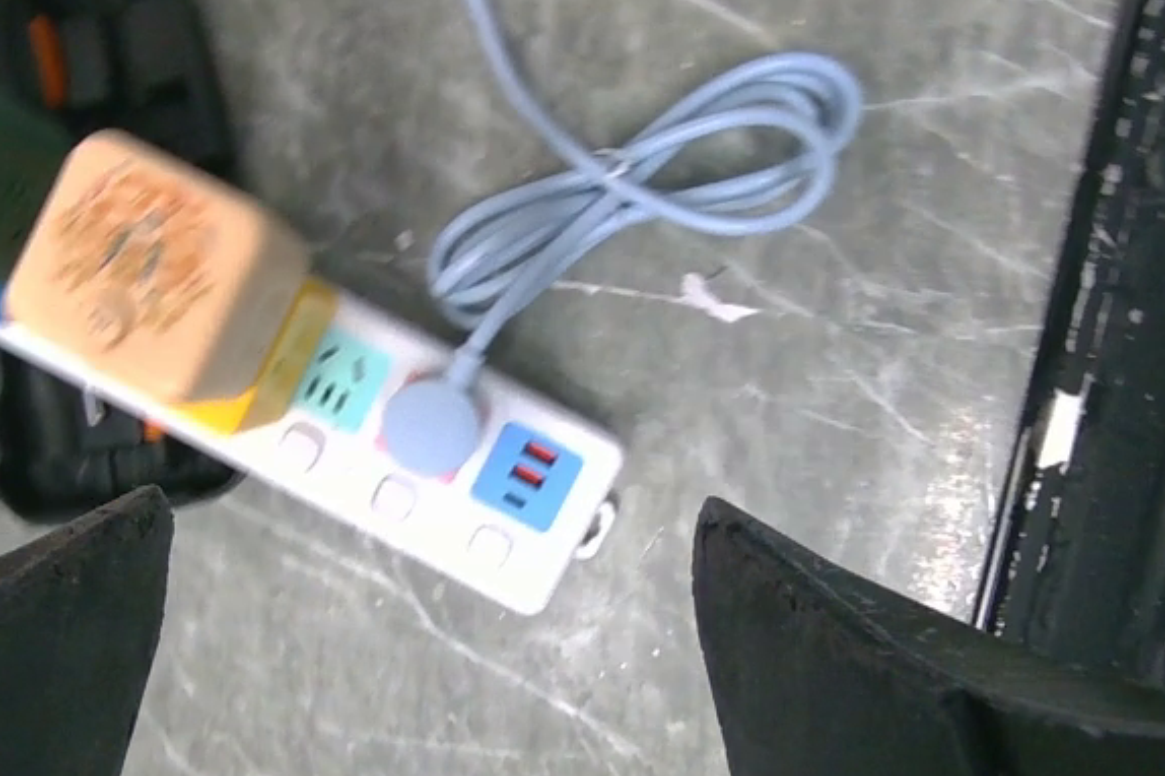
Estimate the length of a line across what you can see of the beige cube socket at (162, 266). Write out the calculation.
Actual size ≈ 5.6 cm
Endpoints: (109, 373), (208, 175)
Size in pixels = √((208 − 109)² + (373 − 175)²) = 221 px
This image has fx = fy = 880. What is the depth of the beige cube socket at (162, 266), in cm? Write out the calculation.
Depth = focal length × actual size / size in pixels = 880 × 5.6 / 221 = 22.3 cm
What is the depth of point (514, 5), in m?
0.364
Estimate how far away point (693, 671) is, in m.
0.375
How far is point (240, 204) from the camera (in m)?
0.221
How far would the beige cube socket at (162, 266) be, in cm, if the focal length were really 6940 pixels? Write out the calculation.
Depth = focal length × actual size / size in pixels = 6940 × 5.6 / 221 = 175.9 cm
